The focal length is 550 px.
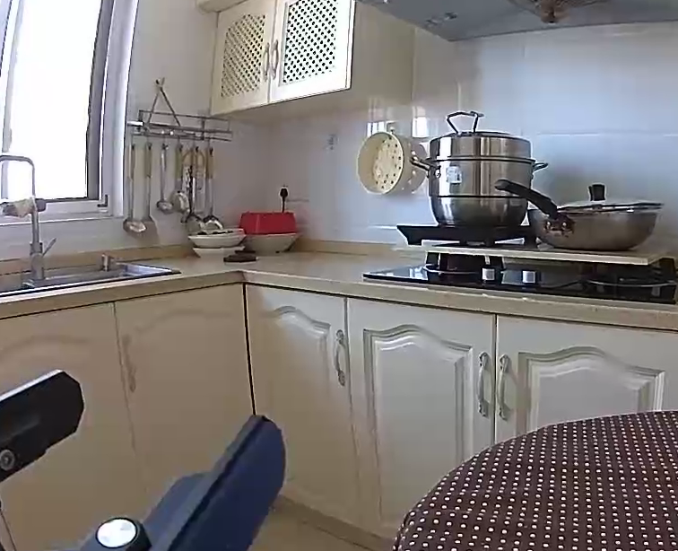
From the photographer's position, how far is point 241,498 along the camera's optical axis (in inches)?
3.84

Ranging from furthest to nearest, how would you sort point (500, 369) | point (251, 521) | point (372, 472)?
point (372, 472)
point (500, 369)
point (251, 521)

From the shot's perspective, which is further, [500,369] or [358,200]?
[358,200]

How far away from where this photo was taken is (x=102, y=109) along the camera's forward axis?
1.90 m

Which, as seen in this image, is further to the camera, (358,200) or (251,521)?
(358,200)

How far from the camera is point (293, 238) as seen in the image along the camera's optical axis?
2.24m

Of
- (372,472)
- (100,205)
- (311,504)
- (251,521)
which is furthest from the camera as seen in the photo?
(100,205)

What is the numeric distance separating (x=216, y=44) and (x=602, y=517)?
218.7cm

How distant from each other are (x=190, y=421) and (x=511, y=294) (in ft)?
3.19

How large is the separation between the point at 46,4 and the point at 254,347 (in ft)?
4.91

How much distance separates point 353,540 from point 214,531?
5.308 ft

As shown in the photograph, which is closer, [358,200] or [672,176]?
[672,176]

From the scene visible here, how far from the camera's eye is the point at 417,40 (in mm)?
1830

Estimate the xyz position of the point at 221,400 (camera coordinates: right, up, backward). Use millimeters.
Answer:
(-365, -366, -1610)

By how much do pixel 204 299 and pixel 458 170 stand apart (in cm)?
79.0

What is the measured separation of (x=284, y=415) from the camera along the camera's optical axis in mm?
1609

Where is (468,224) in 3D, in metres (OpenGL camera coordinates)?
(0.334, 0.132, -1.402)

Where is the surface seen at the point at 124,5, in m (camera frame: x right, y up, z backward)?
(-0.896, 1.000, -1.857)

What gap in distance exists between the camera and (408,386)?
1.29 metres

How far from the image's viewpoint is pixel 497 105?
1650 millimetres

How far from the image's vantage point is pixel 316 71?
1748mm

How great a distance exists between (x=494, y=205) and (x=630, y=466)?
3.176ft

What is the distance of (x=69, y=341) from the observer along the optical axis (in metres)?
1.24
